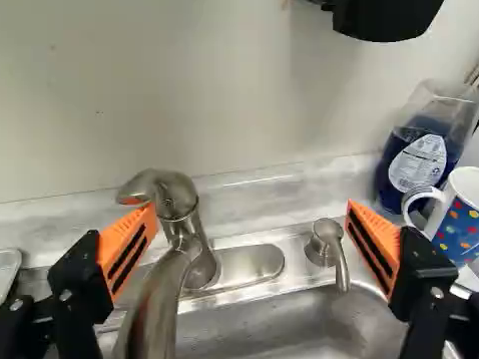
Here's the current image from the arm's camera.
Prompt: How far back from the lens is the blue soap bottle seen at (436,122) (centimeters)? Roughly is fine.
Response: 30 centimeters

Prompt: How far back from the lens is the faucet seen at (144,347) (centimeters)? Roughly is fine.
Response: 13 centimeters

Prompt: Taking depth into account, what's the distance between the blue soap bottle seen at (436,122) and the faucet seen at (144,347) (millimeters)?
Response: 372 millimeters

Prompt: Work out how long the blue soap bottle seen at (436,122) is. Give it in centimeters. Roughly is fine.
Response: 22 centimeters

